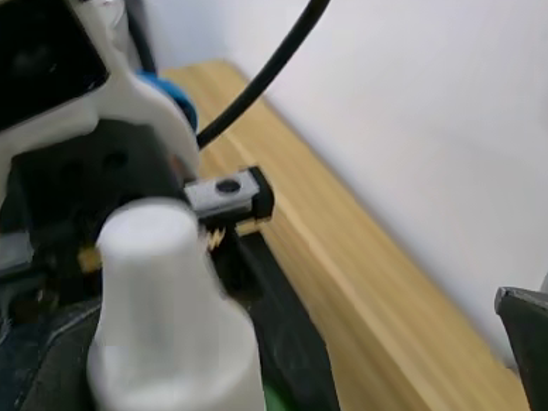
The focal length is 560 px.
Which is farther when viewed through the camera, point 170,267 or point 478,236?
point 478,236

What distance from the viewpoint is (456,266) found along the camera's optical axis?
12.75 inches

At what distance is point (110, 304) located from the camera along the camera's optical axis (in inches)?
2.66

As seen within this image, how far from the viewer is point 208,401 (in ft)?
0.226

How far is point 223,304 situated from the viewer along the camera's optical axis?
0.074 metres

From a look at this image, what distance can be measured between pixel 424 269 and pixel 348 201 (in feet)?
0.267

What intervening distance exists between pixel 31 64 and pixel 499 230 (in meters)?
0.248

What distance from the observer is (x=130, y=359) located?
69 mm

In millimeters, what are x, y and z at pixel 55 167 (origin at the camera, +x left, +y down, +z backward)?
(52, -9, -132)

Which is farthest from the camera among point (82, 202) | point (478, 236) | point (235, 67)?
point (235, 67)

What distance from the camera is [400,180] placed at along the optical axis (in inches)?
14.16

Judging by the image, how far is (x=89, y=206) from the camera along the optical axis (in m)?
0.127

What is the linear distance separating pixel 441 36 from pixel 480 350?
0.565ft

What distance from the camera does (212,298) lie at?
0.071 m

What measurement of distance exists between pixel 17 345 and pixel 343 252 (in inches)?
12.01

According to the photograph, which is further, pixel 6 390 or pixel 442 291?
pixel 442 291

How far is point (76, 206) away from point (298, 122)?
36.7 centimetres

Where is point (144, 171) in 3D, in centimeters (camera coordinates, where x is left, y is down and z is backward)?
(3.1, -0.8, -13.5)

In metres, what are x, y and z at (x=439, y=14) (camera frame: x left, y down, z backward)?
(-0.084, -0.096, -0.287)

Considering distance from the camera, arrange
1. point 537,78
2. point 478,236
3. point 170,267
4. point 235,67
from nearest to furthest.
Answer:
point 170,267, point 537,78, point 478,236, point 235,67

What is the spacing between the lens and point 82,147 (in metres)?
0.136

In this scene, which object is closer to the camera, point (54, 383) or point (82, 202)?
point (54, 383)
